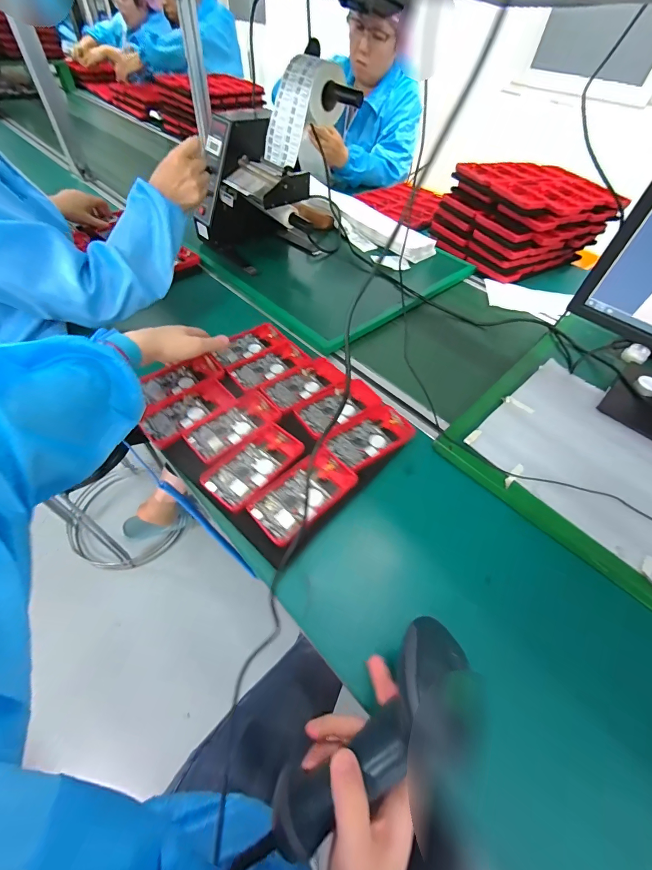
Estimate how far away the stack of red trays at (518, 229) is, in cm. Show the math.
Endpoints: (437, 207), (626, 207)
Real size ≈ 46.6 cm
Size in the image = 626 − 437 = 189 px
Focal length ≈ 340 px
Distance from the camera = focal length × real size / size in the image = 340 × 46.6 / 189 = 83.8 cm
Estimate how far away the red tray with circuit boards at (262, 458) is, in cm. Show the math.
Endpoints: (149, 374), (317, 531)
Real size ≈ 32.5 cm
Size in the image = √((317 − 149)² + (531 − 374)²) = 230 px
Distance from the camera = focal length × real size / size in the image = 340 × 32.5 / 230 = 48.0 cm
